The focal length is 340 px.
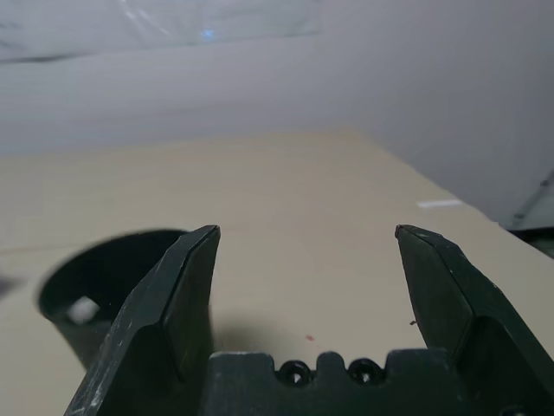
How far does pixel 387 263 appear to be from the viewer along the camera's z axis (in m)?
0.348

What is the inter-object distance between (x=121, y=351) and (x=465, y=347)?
0.255 feet

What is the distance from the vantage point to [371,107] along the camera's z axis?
48.77 inches

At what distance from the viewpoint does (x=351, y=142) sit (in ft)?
2.622

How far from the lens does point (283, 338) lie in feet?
0.881

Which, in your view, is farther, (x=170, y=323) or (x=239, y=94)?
(x=239, y=94)

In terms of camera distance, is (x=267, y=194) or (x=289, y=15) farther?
(x=289, y=15)

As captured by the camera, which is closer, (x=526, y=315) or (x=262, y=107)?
(x=526, y=315)

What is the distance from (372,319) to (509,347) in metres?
0.220

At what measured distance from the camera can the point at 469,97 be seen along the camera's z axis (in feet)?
4.102

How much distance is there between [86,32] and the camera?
1.089 meters

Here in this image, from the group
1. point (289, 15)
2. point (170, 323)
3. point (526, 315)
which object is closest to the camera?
point (170, 323)

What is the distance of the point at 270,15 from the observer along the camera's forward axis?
110.3cm

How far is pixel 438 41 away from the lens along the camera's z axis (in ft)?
3.783

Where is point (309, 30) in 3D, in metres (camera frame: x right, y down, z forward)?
(0.118, -0.582, 1.125)

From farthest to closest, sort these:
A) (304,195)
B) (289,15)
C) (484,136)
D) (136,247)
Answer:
(484,136), (289,15), (304,195), (136,247)

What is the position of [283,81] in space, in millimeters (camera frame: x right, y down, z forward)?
(34, -434, 1184)

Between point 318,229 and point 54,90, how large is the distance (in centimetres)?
115.4

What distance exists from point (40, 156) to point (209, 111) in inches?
21.09

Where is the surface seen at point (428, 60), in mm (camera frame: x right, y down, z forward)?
(536, -509, 1179)

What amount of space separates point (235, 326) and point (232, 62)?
41.38 inches

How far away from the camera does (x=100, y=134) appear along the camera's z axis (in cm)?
121.2

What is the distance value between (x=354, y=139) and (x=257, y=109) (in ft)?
1.665
